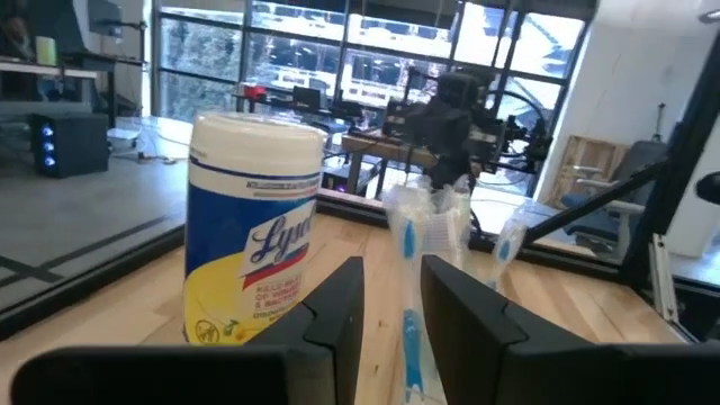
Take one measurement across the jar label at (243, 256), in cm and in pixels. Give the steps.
True span ≈ 9.7 cm
Opposite edges: (186, 250), (304, 264)
Apparent span = sqrt((304 - 186)^2 + (264 - 250)^2) = 119 px
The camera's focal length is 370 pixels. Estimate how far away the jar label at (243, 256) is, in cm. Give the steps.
Depth = focal length * true span / apparent span = 370 * 9.7 / 119 = 30.2 cm
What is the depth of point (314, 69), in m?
4.564
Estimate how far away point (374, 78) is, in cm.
441.5
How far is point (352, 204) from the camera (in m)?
0.804
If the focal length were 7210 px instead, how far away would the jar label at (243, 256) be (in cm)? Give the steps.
Depth = focal length * true span / apparent span = 7210 * 9.7 / 119 = 587.7 cm
